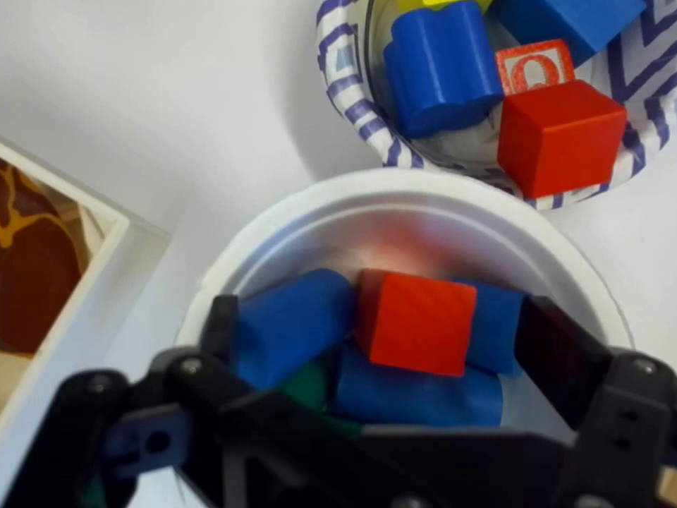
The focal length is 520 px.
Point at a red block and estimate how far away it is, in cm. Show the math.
Pixel: (417, 309)
Endpoints: (358, 314), (469, 332)
Size in pixels = √((469 - 358)² + (332 - 314)²) = 112 px
True size ≈ 3.7 cm
Depth = focal length × true size / size in pixels = 520 × 3.7 / 112 = 17.2 cm
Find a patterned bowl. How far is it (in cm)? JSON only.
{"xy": [646, 71], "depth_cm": 21.2}
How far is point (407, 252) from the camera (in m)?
0.199
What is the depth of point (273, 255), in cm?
18.0
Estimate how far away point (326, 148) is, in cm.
23.4
